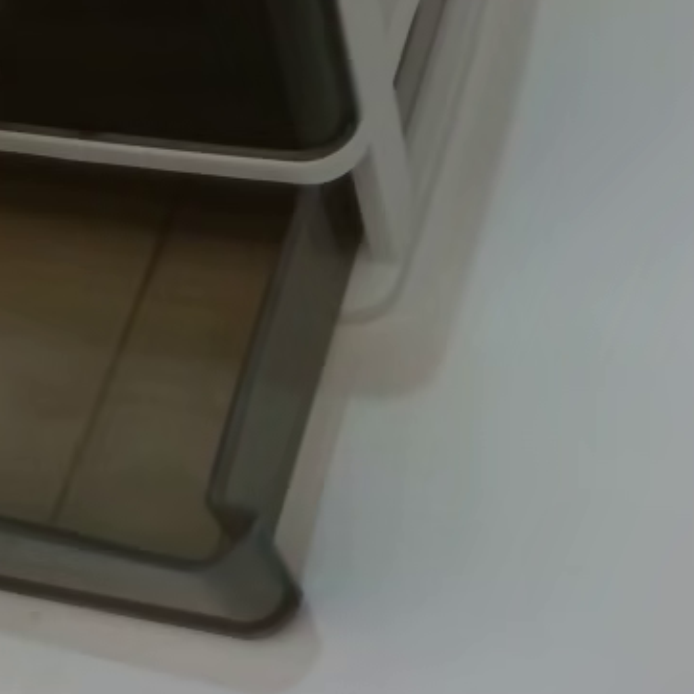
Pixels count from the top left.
**Question:** What distance along the pointing axis separates the jaws from the drawer at (37, 365)? Report lengths in centimetres.
**Answer:** 33.6 centimeters more.

**Question:** Work out how far left or right the drawer at (37, 365) is from the claw. Report lengths in centimetres.
**Answer:** About 11.0 centimeters to the left, I think.

